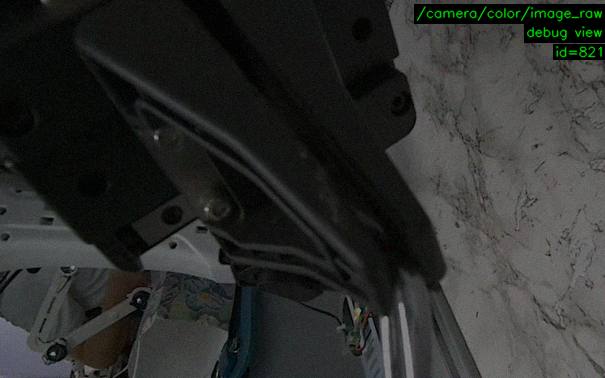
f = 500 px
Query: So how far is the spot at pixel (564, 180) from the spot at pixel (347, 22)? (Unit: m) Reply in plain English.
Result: It comes to 0.218 m.
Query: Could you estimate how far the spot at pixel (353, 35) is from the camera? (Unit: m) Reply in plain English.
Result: 0.148 m.
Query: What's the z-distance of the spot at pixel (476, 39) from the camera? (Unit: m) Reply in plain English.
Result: Close to 0.426 m.
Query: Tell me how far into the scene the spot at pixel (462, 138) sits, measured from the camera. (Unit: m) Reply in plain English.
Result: 0.413 m or so.
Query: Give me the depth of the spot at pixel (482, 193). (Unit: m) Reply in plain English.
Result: Roughly 0.370 m from the viewpoint.
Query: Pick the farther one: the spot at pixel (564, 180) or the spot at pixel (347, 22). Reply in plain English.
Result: I'd go with the spot at pixel (564, 180).
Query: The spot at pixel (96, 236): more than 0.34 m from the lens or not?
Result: no
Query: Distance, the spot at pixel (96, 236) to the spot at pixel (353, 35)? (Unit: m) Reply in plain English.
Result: Best guess: 0.084 m.
